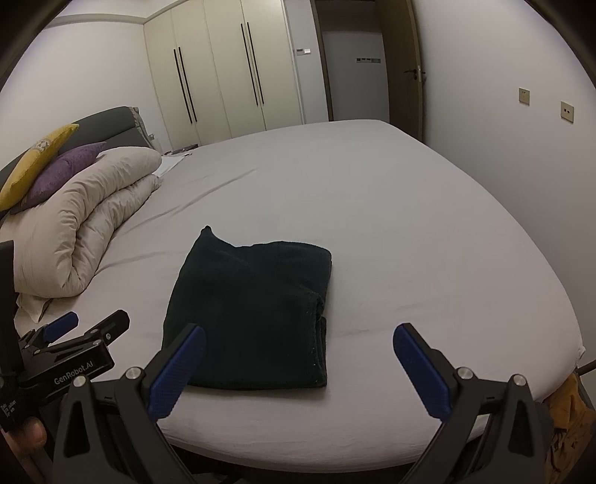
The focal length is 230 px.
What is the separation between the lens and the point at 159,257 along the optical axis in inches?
18.99

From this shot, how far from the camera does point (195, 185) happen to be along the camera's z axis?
82.9cm

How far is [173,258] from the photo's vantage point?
1.530ft

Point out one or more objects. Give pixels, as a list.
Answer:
- orange cloth (570, 406)

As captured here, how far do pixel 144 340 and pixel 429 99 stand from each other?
8.757ft

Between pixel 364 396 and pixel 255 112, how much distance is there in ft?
8.526

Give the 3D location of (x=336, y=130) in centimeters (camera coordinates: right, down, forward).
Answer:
(23.1, -74.6, 118.7)

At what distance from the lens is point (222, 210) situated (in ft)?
1.976

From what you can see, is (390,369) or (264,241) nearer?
(390,369)

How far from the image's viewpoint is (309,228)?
45.9 centimetres

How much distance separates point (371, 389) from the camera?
20.6 cm

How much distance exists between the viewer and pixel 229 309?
0.315 metres

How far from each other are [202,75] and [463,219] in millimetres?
2665

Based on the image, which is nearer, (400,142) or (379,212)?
(379,212)

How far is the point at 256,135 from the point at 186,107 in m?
1.307

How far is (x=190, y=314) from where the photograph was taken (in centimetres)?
31.0

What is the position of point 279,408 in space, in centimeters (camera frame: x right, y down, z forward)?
(-1.9, 16.3, 20.4)

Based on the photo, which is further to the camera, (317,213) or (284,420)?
(317,213)
